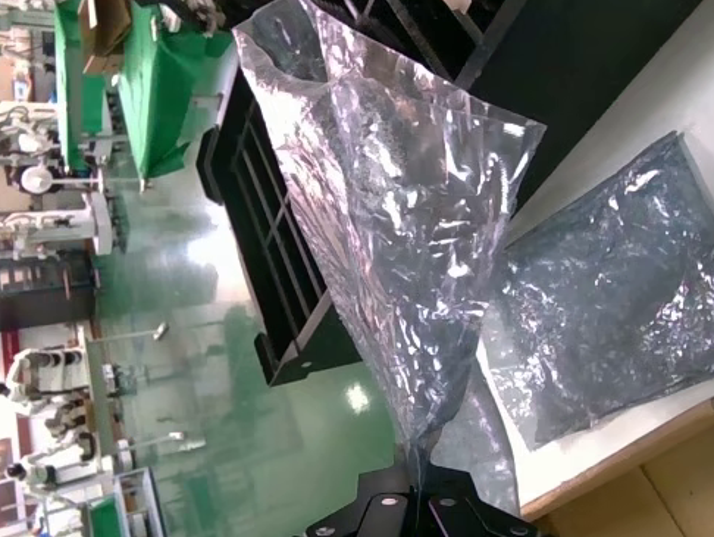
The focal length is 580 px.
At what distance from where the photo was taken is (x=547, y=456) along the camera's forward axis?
1.641 feet

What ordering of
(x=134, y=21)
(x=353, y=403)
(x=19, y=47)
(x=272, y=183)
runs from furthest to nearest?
(x=19, y=47)
(x=353, y=403)
(x=134, y=21)
(x=272, y=183)

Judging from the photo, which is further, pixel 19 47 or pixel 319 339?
pixel 19 47

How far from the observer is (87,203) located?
6195 millimetres

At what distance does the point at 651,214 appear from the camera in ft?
1.274

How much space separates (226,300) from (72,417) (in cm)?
174.3

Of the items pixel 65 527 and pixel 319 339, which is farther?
pixel 65 527

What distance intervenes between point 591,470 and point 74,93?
4.790 m

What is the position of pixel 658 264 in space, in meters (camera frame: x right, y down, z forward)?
(0.209, -0.003, 0.386)

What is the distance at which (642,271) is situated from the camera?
1.304 ft

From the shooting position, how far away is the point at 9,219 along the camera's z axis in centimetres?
595.6

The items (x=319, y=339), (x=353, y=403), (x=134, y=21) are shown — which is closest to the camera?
(x=319, y=339)

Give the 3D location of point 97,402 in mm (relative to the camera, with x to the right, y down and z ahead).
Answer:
(-2039, 1053, 4681)

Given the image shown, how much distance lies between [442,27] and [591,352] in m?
0.272

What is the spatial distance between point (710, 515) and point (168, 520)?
6.309 metres

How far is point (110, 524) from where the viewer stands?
5708 millimetres

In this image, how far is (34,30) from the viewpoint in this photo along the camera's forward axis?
5178 millimetres

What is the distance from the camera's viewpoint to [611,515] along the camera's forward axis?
1.484 feet

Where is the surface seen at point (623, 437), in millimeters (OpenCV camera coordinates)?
(204, 129, 431)

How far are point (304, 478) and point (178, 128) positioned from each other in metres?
1.991

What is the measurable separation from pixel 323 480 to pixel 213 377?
158.9 centimetres

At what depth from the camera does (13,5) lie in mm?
4880

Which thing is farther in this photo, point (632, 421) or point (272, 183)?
point (272, 183)
